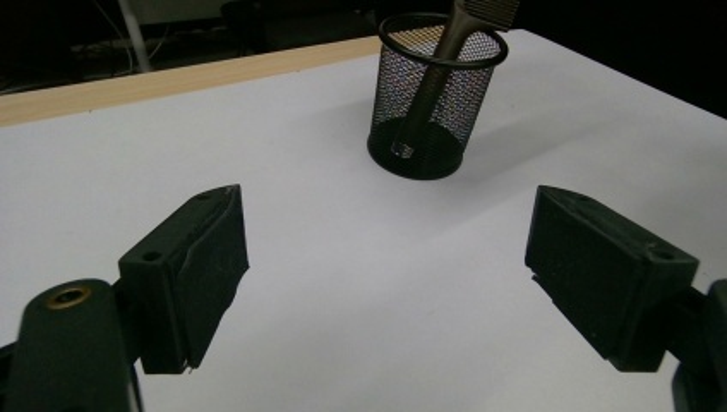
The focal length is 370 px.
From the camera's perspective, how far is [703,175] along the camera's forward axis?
34.3 cm

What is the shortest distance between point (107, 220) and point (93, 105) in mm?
191

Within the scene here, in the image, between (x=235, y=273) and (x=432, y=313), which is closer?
(x=235, y=273)

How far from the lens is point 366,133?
13.41 inches

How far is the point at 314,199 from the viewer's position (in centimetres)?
27.2

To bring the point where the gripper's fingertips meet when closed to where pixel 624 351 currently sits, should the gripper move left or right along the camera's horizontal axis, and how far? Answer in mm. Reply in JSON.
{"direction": "right", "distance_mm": 41}

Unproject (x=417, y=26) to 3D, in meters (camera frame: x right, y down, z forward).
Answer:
(0.042, -0.140, 0.289)

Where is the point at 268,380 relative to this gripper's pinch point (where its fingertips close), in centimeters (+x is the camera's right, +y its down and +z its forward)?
(-5.7, 8.3, 7.0)

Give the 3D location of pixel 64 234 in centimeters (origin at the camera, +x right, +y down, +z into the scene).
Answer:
(-18.6, 1.7, 22.9)

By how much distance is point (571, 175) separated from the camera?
32.4cm

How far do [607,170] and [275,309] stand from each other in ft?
1.024

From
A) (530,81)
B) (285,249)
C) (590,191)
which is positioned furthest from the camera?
(530,81)

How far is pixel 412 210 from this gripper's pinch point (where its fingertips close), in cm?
16.5

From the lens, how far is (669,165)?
0.350 m

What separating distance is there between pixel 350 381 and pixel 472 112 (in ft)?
0.644

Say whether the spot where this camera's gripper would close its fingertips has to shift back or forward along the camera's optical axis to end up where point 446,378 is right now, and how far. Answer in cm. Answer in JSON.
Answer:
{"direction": "forward", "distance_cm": 7.9}

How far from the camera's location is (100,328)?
5.8 cm

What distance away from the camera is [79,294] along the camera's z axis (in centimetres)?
6.7

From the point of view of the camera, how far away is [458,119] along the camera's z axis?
0.871 ft

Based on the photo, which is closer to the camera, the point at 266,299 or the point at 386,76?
the point at 266,299

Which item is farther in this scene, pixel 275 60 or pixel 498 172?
pixel 275 60

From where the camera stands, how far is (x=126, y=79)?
0.403 meters

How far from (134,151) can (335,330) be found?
0.710 feet

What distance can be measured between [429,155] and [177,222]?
227 millimetres

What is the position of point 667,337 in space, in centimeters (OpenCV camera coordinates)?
(5.7, 2.4, 6.9)

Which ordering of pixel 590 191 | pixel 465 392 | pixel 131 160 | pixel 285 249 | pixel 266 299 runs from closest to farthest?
pixel 465 392
pixel 266 299
pixel 285 249
pixel 131 160
pixel 590 191

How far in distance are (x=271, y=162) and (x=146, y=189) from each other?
9.1 centimetres
